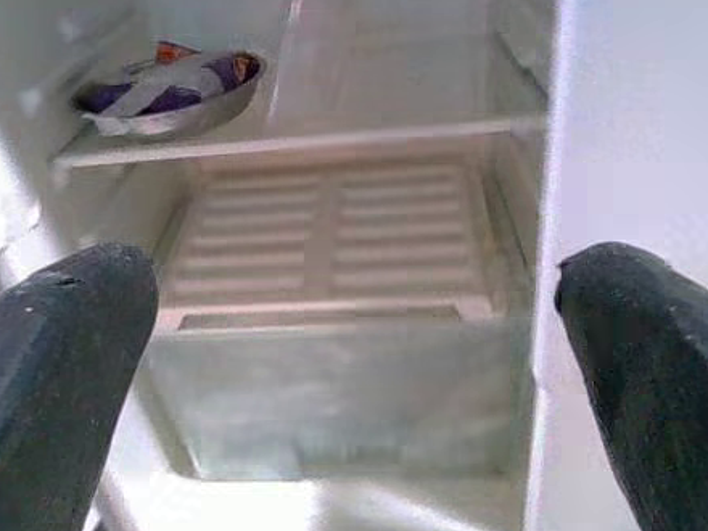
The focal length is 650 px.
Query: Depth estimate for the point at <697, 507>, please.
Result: 7.3 cm.
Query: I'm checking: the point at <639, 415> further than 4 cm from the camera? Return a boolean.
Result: True
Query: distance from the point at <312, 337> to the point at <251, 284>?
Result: 7.2 cm.
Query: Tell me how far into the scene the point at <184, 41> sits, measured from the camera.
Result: 66.8 cm.
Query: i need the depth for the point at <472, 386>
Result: 60.4 cm.
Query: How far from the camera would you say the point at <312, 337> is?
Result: 57.8 cm.
